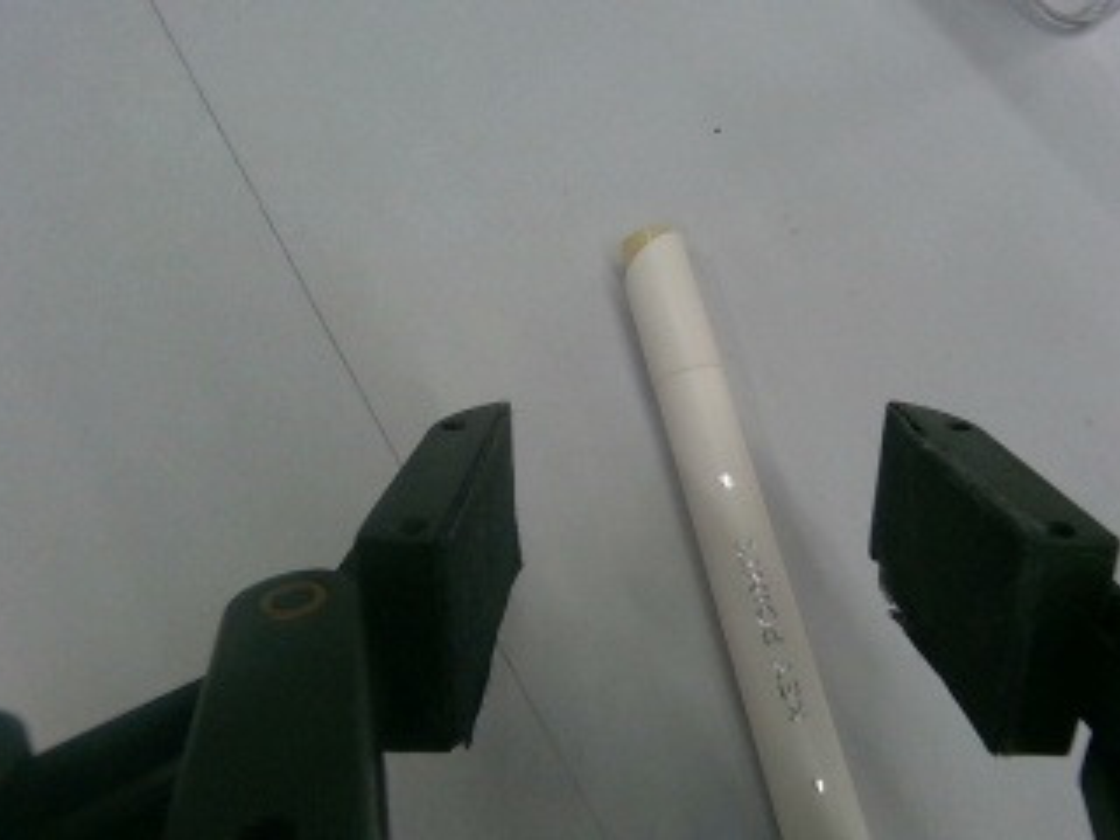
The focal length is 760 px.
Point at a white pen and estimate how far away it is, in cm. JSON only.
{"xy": [722, 526], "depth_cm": 12.7}
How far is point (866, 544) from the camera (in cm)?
13.5
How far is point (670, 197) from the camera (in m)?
0.151
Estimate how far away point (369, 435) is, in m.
0.139
